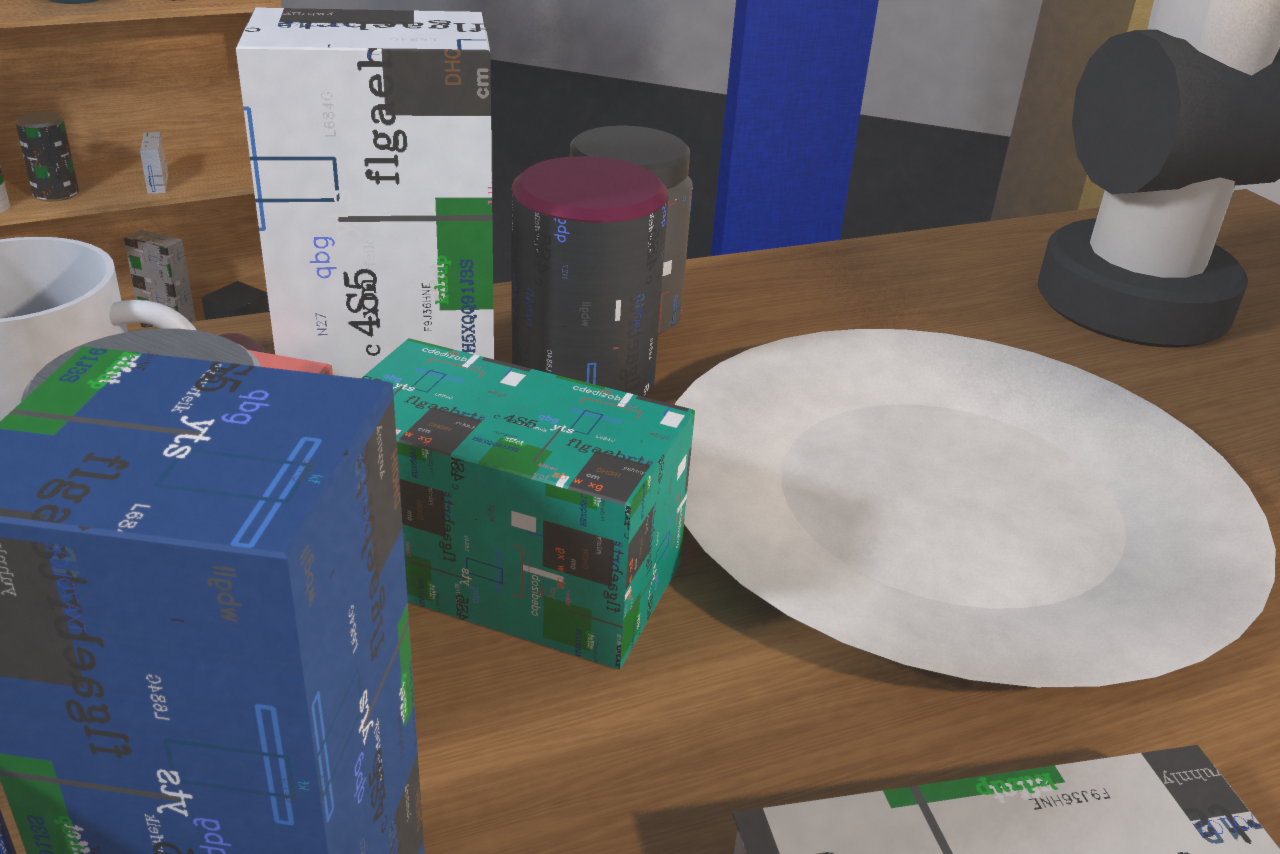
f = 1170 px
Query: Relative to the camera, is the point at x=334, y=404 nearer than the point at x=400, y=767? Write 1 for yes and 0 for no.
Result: 1
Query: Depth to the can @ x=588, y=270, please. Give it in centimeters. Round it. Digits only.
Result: 53
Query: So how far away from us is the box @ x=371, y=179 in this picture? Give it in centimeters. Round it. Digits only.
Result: 49
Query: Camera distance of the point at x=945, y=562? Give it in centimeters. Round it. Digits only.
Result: 50
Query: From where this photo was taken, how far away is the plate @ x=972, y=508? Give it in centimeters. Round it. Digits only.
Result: 53
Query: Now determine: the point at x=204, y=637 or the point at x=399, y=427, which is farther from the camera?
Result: point at x=399, y=427
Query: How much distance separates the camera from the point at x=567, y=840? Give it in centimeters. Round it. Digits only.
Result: 37
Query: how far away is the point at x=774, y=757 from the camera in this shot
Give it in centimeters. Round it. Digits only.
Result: 41
